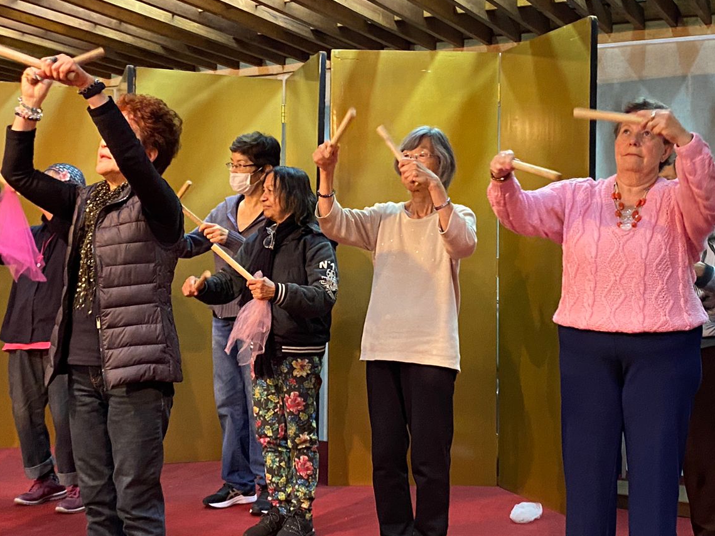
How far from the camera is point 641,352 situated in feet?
9.32

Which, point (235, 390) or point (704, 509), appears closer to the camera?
point (704, 509)

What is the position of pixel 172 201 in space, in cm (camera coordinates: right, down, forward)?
(-51, -18, 257)

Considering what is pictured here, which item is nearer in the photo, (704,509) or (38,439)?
(704,509)

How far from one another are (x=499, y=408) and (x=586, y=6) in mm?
2378

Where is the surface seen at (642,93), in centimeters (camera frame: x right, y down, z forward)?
(170, -104, 564)

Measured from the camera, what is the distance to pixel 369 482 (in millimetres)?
4952

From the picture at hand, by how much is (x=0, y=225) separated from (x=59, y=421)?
3.91 feet

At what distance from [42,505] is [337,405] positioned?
1531mm

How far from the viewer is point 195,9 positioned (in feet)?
19.2

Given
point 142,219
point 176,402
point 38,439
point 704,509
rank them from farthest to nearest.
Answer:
point 176,402, point 38,439, point 704,509, point 142,219

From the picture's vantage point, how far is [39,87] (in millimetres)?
2520

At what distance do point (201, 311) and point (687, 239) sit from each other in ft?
10.3

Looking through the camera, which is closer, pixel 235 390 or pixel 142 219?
pixel 142 219

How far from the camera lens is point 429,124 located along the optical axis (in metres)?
4.96

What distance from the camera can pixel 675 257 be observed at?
285 cm

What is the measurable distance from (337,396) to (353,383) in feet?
0.36

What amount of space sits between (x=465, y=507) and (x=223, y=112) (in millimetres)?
2566

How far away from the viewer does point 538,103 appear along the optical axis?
4.56m

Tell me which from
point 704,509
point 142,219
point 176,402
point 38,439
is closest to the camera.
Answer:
point 142,219

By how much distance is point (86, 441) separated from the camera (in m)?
2.65

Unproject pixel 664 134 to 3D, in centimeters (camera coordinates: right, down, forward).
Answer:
(85, -37, 262)

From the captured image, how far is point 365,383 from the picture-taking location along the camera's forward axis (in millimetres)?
4920
